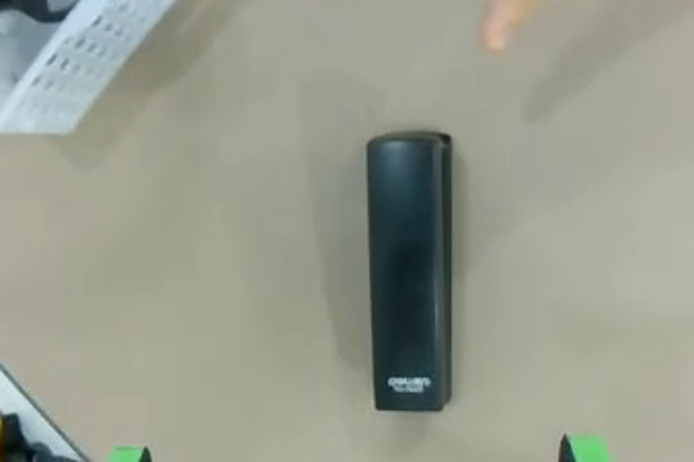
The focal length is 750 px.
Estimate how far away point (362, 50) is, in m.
0.336
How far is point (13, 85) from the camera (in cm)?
35.1
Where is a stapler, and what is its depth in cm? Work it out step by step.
Position in the image: (411, 270)
Edge pixels: (409, 132), (409, 411)
Size in the image = 411 - 132 = 279 px
Actual size: about 11.2 cm
Distance from the camera = focal length * actual size / size in the image = 750 * 11.2 / 279 = 30.1 cm
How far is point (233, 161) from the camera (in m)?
0.346
